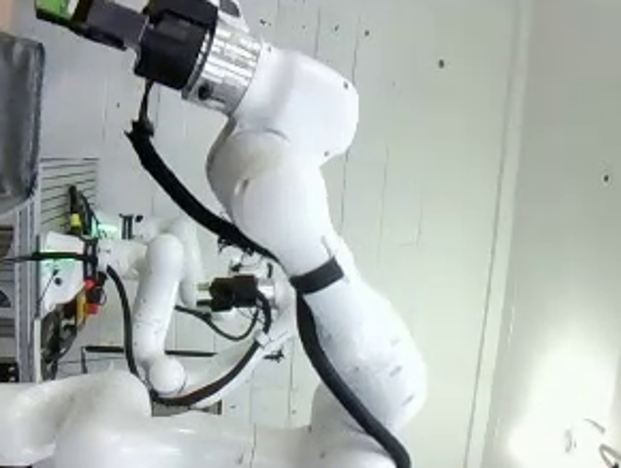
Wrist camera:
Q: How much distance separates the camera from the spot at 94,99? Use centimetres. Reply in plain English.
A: In camera coordinates, the spot at 94,99 has a depth of 375.4 cm.
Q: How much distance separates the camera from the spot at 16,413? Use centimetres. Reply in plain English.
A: In camera coordinates, the spot at 16,413 has a depth of 92.0 cm.
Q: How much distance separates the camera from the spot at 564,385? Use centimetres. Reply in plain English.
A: In camera coordinates, the spot at 564,385 has a depth of 319.8 cm.
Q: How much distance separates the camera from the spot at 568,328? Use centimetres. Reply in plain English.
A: In camera coordinates, the spot at 568,328 has a depth of 321.1 cm.
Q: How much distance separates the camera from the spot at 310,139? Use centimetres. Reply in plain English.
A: In camera coordinates, the spot at 310,139 has a depth of 77.7 cm.
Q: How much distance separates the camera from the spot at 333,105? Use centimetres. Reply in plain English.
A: In camera coordinates, the spot at 333,105 has a depth of 77.3 cm.
